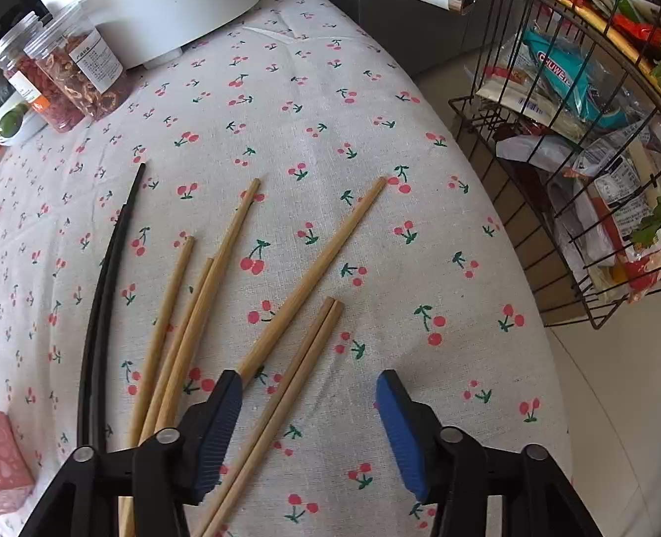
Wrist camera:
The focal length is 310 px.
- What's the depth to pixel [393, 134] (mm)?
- 165 millimetres
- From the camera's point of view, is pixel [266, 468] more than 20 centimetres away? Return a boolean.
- false
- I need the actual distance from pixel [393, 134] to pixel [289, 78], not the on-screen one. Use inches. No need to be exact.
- 4 inches
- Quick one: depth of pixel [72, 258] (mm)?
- 152 millimetres
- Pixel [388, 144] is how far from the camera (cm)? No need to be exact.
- 16 centimetres
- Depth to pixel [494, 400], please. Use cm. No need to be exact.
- 11 centimetres
